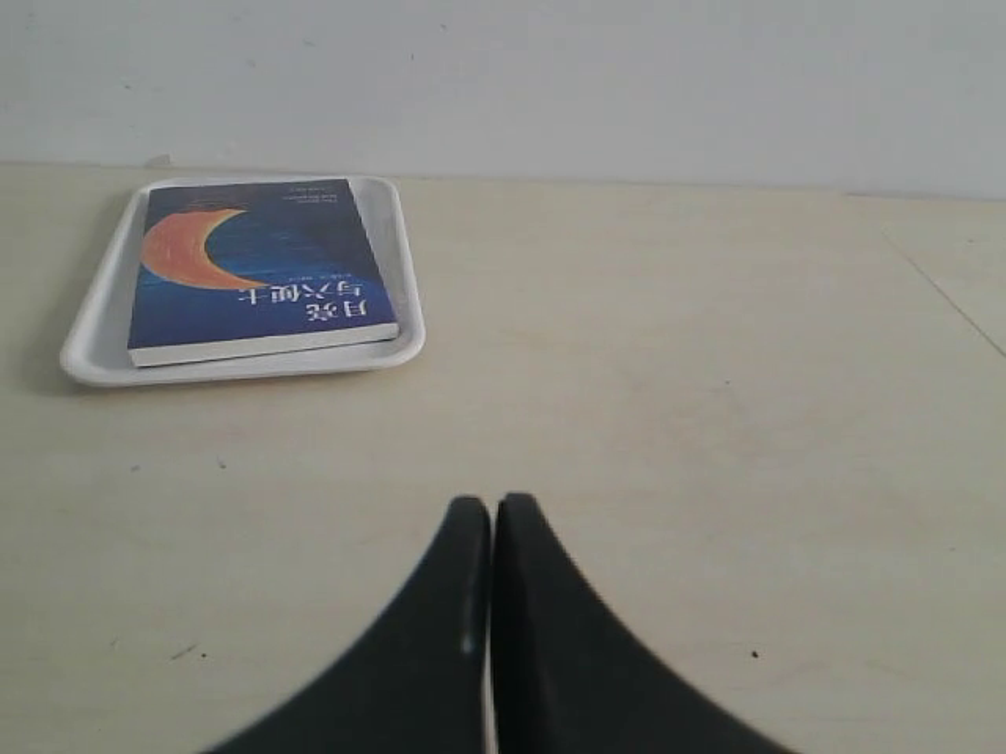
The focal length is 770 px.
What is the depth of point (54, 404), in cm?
40.2
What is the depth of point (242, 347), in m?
0.443
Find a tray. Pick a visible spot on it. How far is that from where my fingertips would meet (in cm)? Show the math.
Where the fingertips would meet: at (497, 552), depth ≈ 12.0 cm
Tray: at (396, 267), depth ≈ 53.6 cm
Forward = object depth − fingertip depth = 53.6 − 12.0 = 41.6 cm
Right of the fingertips ≈ -7.1 cm
Down from the fingertips ≈ -8.7 cm
Straight-line distance = √(forward² + right² + down²) = √(41.6² + (-7.1)² + (-8.7)²) = 43.1 cm
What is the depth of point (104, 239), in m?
0.551
